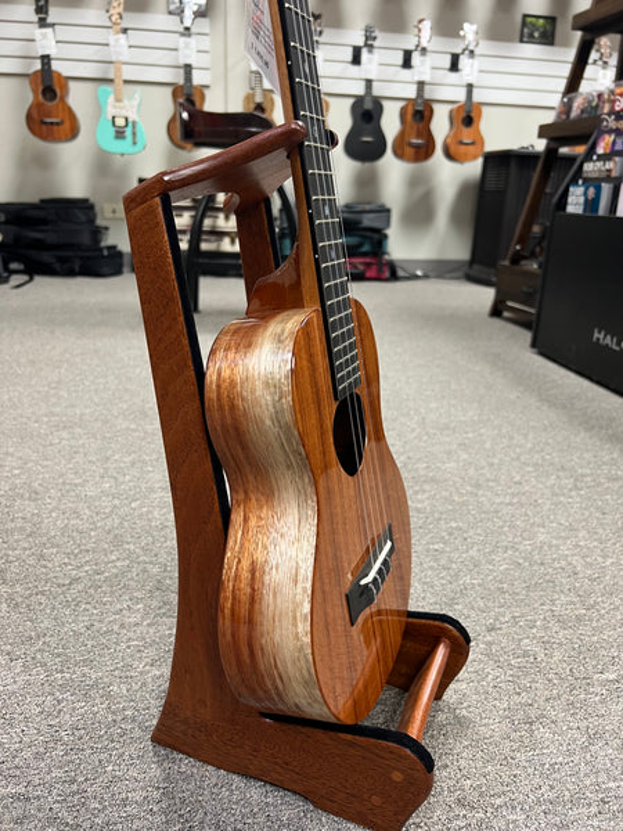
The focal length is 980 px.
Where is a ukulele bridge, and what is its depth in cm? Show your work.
Position in the image: (371, 575)
Opposite edges: (350, 623), (391, 524)
Span in the image = sqrt((391 - 350)^2 + (623 - 524)^2) = 107 px
Physical span: about 8.5 cm
Depth = focal length * physical span / span in the image = 980 * 8.5 / 107 = 77.9 cm
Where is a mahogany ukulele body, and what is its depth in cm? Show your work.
Position in the image: (305, 520)
Opposite edges: (284, 312), (326, 719)
Span in the image = sqrt((326 - 284)^2 + (719 - 312)^2) = 409 px
Physical span: about 29.3 cm
Depth = focal length * physical span / span in the image = 980 * 29.3 / 409 = 70.2 cm
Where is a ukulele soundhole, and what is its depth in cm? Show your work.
Position in the image: (349, 434)
Opposite edges: (349, 475), (352, 392)
Span in the image = sqrt((352 - 349)^2 + (475 - 392)^2) = 83 px
Physical span: about 6.6 cm
Depth = focal length * physical span / span in the image = 980 * 6.6 / 83 = 77.9 cm
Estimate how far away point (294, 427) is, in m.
0.677
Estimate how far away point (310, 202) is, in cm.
71.1
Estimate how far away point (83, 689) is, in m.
0.869
